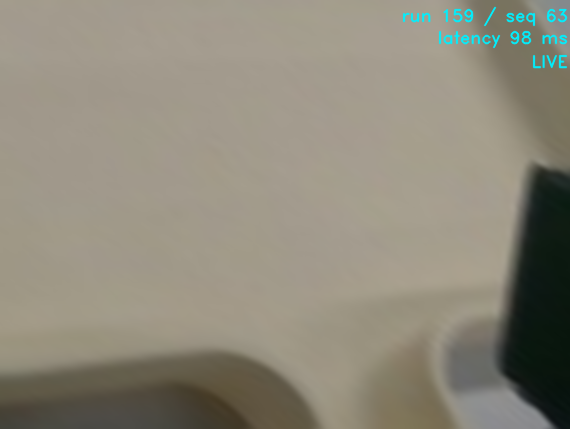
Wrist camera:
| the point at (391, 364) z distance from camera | 180 mm |
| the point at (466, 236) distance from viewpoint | 211 mm |
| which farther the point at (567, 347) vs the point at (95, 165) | The point at (95, 165) |
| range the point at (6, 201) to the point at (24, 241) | 9 mm |
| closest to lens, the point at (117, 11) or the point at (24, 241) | The point at (24, 241) |
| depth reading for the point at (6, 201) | 166 mm |
